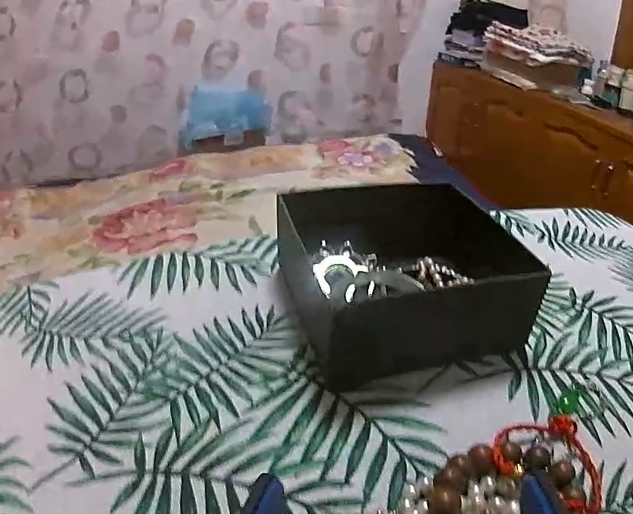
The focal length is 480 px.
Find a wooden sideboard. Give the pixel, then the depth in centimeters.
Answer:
[599, 146], 131.3 centimeters

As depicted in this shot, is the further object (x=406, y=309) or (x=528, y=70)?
(x=528, y=70)

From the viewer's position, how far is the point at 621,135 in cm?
121.5

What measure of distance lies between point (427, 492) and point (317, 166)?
1.235 m

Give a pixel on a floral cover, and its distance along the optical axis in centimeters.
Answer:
(136, 207), 116.5 centimeters

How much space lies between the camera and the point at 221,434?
216 millimetres

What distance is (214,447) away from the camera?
8.23 inches

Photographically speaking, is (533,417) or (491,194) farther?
(491,194)

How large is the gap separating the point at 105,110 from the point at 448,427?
2.036m

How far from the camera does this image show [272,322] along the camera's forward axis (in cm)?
29.0

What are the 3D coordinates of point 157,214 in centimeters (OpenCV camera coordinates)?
(-38.9, -11.7, 112.3)

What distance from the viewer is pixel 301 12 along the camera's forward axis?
1.901m

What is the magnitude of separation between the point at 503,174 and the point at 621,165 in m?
0.604

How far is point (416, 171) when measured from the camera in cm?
135.8

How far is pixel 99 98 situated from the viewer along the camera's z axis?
1.807 meters

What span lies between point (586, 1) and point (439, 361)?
2154 millimetres

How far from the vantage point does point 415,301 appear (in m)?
0.221

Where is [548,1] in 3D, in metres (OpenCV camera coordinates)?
(0.938, -1.215, 1.734)

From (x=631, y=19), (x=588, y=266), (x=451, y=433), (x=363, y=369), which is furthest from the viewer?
(x=631, y=19)

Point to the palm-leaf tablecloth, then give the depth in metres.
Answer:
(97, 424), 0.220 metres

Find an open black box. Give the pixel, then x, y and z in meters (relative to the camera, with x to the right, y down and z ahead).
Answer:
[414,292], at (0.045, 0.016, 0.218)
